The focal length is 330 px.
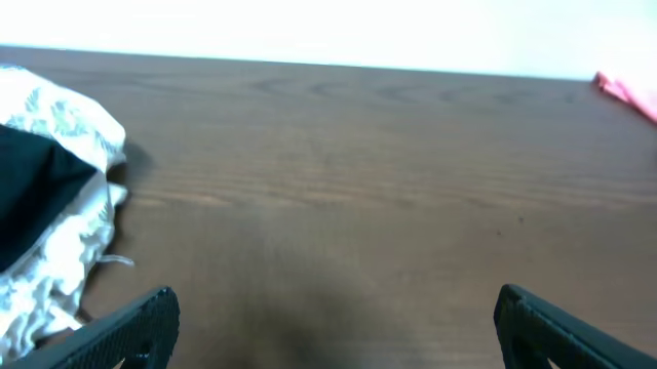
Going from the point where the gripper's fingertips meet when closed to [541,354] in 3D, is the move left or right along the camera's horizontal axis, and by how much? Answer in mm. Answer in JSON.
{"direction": "right", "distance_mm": 51}

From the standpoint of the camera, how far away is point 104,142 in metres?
0.258

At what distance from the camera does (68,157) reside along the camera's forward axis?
0.730ft

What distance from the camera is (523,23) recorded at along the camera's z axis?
0.573 metres

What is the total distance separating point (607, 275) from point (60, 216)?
0.440 m

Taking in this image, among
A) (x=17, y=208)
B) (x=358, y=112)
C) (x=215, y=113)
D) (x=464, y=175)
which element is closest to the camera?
(x=17, y=208)

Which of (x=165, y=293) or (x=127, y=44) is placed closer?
(x=165, y=293)

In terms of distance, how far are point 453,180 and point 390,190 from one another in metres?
0.078

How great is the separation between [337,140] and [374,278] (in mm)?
195

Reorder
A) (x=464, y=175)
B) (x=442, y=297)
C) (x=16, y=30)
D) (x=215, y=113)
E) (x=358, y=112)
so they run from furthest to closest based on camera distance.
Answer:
(x=16, y=30) > (x=358, y=112) > (x=215, y=113) > (x=464, y=175) > (x=442, y=297)

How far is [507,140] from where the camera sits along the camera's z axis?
17.80 inches

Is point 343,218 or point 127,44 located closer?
point 343,218

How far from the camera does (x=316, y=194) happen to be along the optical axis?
1.109ft

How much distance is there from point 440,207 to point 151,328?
0.303 meters

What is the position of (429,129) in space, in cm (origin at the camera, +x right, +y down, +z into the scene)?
(13.4, -7.6, 45.5)

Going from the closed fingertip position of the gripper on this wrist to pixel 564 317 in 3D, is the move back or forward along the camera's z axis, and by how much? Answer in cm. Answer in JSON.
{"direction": "back", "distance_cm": 2.2}

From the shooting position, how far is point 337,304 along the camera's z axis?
0.823 feet

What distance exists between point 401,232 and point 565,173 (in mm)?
249

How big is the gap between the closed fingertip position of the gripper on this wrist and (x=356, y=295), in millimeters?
172

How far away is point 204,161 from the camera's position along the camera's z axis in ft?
1.178

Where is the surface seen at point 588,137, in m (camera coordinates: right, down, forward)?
(0.376, -0.070, 0.481)

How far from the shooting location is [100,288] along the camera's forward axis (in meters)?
0.241

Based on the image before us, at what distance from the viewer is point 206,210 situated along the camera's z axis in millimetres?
307

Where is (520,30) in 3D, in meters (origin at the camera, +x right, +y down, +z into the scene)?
(0.334, -0.274, 0.581)

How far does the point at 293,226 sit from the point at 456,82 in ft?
1.435

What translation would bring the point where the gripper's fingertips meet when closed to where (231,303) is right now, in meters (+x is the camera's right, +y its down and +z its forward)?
(-0.072, 0.053, 0.148)

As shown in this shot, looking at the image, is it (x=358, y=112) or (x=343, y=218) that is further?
(x=358, y=112)
